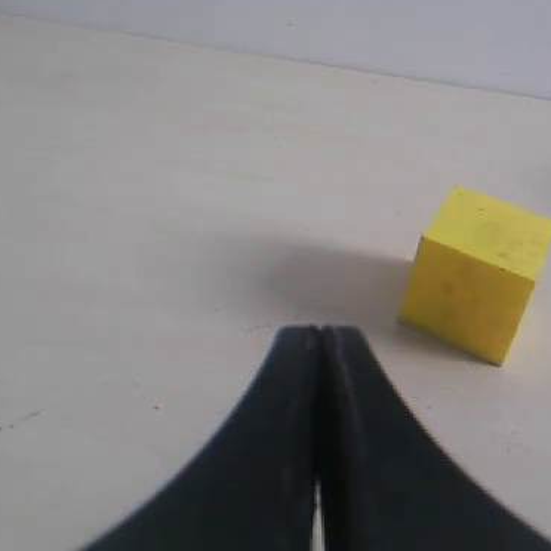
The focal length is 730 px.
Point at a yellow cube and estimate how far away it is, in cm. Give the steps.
Position in the image: (485, 248)
Edges: (446, 340), (502, 203)
Span in pixels = √((502 − 446)² + (340 − 203)²) = 148 px
True span ≈ 8.1 cm
Distance from the camera = focal length × true span ÷ span in pixels = 730 × 8.1 ÷ 148 = 40.0 cm
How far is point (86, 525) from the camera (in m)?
0.283
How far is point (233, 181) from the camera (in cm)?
49.5
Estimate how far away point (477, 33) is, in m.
0.660
